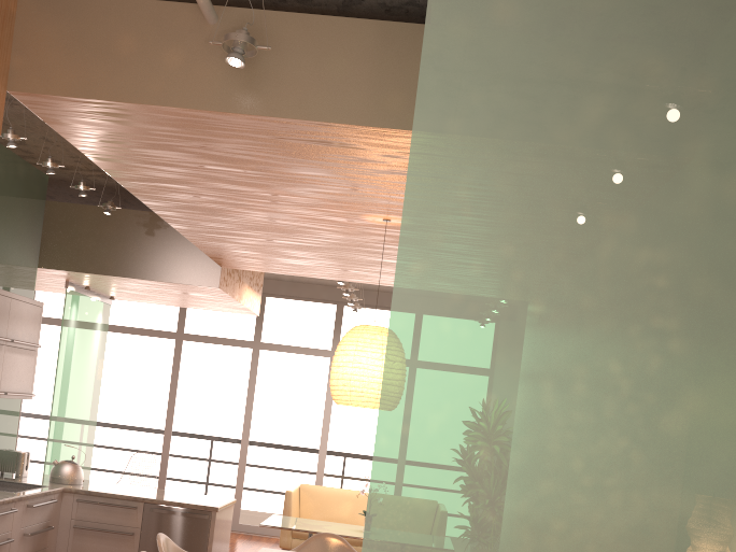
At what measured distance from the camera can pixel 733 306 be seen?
2.45 m

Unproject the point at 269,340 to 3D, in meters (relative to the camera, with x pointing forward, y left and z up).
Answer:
(12.26, 1.28, -0.83)

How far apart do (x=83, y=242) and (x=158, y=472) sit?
16.2ft

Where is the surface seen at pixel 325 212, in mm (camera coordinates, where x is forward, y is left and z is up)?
(5265, 233, 340)

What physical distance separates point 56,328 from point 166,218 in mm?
7060

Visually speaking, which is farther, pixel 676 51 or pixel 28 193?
pixel 28 193

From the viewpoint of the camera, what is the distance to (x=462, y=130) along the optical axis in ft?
8.34

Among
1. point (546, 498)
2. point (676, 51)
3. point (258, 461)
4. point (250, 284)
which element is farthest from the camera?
point (258, 461)

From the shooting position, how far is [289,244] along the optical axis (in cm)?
643

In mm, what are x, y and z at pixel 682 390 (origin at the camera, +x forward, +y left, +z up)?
(2419, -798, -290)

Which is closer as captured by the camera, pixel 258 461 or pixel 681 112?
pixel 681 112

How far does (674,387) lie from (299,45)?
6.56 ft

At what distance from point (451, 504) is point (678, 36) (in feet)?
4.36

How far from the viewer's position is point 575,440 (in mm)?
2411

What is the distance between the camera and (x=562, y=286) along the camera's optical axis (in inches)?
97.3

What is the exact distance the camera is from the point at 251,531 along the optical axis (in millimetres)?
11897

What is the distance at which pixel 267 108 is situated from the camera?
3.67 meters

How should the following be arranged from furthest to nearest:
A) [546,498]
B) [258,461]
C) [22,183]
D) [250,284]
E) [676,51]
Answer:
[258,461] → [250,284] → [22,183] → [676,51] → [546,498]

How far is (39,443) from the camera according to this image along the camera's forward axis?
12.2 metres

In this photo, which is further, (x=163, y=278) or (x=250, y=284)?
(x=250, y=284)

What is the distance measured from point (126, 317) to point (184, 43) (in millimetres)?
9113

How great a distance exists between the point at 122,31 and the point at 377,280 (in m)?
4.11

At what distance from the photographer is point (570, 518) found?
2.38m
